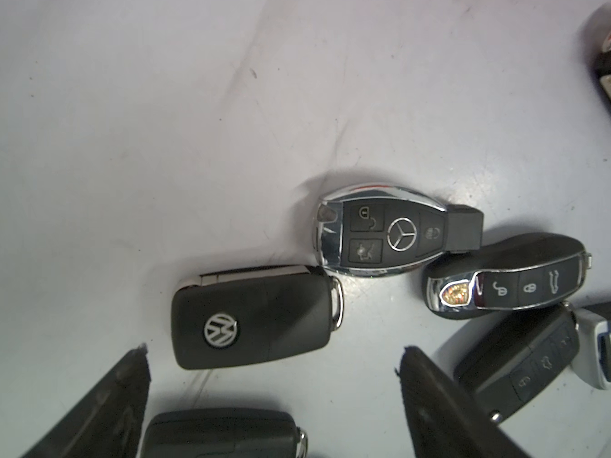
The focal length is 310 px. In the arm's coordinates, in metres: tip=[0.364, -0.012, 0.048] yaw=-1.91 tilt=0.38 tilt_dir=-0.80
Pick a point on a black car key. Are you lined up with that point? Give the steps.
Black car key: pixel (525, 272)
Where the gripper would land: (256, 319)
Gap right in the image ≈ 0.117 m
Gap up in the image ≈ 0.011 m
Image right, in the arm's axes = (cos(yaw), sin(yaw)) = (cos(-1.91), sin(-1.91)) = (-0.333, -0.943)
Image up, in the arm's axes = (-sin(yaw), cos(yaw)) = (0.943, -0.333)
Move = gap right · image right + gap up · image up = 0.117 · (-0.333, -0.943) + 0.011 · (0.943, -0.333) = (-0.029, -0.114) m
New position = tip + move = (0.364, -0.012) + (-0.029, -0.114) = (0.335, -0.126) m
Length of the move = √((-0.029)² + (-0.114)²) = 0.118 m
Lined up (within 0.02 m)? 0.118 ≥ 0.02, so no
